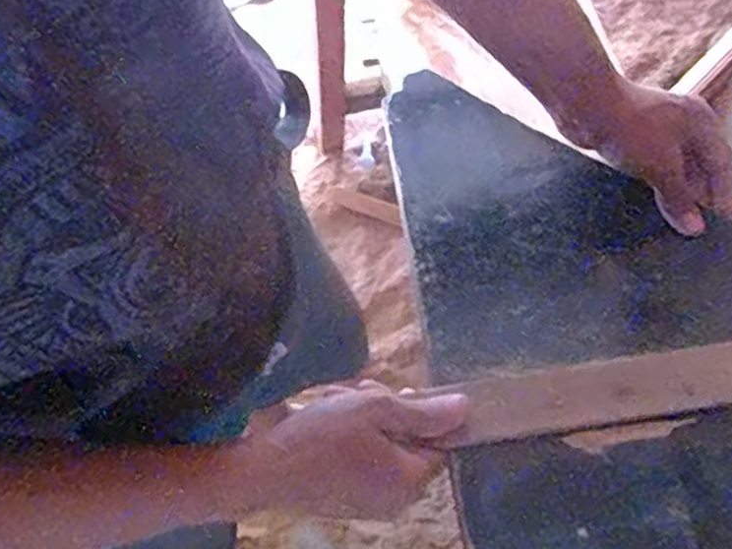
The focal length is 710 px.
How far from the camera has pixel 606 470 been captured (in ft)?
1.460

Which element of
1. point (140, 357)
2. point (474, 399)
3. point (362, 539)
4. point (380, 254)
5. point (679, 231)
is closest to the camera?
point (140, 357)

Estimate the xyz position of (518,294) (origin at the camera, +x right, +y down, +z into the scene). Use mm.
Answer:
(110, 15, 508)

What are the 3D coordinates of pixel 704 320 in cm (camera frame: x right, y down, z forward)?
(23.4, 3.2, 48.9)

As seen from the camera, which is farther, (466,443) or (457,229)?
(457,229)

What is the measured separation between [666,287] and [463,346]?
15.2 cm

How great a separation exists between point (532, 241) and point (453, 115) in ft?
0.441

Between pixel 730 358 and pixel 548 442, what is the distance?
5.39 inches

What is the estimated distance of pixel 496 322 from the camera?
19.64 inches

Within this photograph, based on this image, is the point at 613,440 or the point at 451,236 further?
the point at 451,236

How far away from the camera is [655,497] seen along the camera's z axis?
436 millimetres

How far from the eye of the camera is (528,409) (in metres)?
0.465

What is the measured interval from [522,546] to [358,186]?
106.1 centimetres

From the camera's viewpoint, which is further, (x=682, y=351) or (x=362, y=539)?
(x=362, y=539)

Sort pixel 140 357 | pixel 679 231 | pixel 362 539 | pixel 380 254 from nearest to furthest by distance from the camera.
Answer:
pixel 140 357, pixel 679 231, pixel 362 539, pixel 380 254

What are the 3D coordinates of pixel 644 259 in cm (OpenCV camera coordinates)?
(20.2, -1.1, 51.2)

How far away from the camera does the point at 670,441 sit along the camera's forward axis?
450mm

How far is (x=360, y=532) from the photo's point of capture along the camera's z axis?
115.9 centimetres

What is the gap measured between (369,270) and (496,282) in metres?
0.854

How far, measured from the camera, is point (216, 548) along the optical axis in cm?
86.7

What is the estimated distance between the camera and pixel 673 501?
434mm

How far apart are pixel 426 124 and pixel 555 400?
0.250 m

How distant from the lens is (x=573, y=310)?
49.8cm
